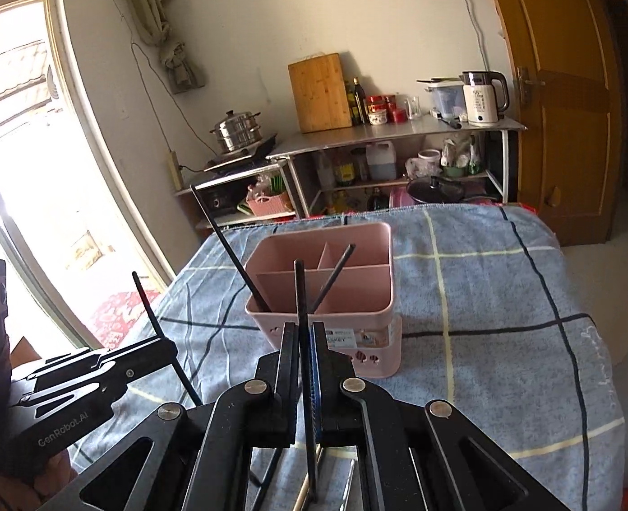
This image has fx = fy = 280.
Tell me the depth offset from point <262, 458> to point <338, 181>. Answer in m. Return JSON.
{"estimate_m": 1.351}
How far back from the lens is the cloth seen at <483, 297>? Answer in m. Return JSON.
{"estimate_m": 0.319}
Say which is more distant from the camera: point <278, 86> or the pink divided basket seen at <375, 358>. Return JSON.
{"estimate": "point <278, 86>"}
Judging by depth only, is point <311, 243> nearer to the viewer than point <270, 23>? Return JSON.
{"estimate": true}
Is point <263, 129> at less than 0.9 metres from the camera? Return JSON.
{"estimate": false}
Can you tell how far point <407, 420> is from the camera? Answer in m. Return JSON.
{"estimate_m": 0.067}
